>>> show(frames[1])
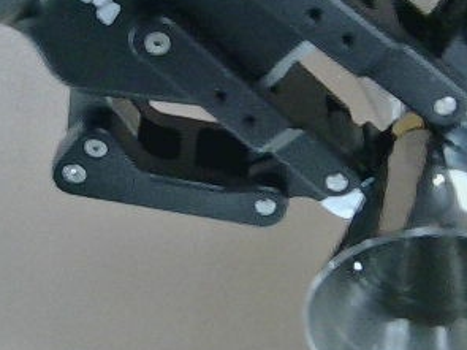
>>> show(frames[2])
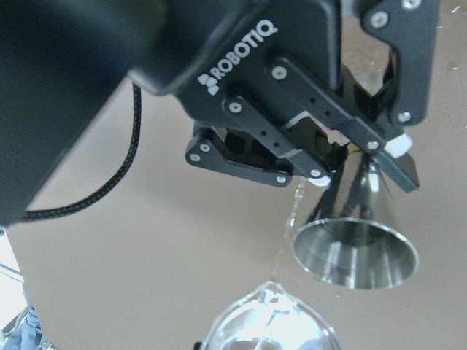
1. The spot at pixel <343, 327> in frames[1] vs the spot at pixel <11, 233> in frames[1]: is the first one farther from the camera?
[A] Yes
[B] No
B
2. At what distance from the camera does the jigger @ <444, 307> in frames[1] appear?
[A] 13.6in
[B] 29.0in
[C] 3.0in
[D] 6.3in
D
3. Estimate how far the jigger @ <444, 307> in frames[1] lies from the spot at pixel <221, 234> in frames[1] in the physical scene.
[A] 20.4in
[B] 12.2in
B
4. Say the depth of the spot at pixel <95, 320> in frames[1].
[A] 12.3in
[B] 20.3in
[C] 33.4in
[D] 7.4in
B
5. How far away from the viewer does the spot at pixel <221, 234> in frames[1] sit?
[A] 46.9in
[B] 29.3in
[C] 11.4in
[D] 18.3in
D
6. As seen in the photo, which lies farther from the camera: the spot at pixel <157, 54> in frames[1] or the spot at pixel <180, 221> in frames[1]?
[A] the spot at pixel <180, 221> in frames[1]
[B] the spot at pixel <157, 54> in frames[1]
A
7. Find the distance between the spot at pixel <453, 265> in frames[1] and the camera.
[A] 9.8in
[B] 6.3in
B
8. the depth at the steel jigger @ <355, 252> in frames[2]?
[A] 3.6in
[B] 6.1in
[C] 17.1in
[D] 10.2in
B
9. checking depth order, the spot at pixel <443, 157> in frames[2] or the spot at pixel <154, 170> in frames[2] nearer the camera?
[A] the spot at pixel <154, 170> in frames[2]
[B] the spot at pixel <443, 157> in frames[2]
B
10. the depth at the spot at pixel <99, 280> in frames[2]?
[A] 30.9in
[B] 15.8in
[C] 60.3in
A
